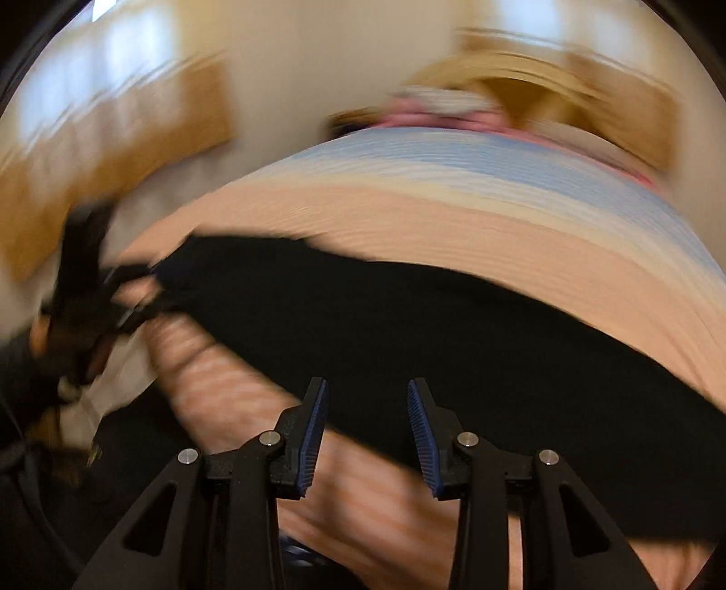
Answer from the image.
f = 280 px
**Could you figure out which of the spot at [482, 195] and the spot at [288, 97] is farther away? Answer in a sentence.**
Between the spot at [482, 195] and the spot at [288, 97], the greater distance from the camera belongs to the spot at [288, 97].

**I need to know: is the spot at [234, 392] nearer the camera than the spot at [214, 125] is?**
Yes.

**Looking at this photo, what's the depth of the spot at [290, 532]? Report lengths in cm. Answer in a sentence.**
The depth at the spot at [290, 532] is 12.4 centimetres.

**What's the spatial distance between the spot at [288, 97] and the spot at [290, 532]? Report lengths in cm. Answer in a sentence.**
The estimated distance from the spot at [290, 532] to the spot at [288, 97] is 216.9 centimetres.

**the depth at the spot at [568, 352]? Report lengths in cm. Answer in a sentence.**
Seen from the camera, the spot at [568, 352] lies at a depth of 16.6 centimetres.

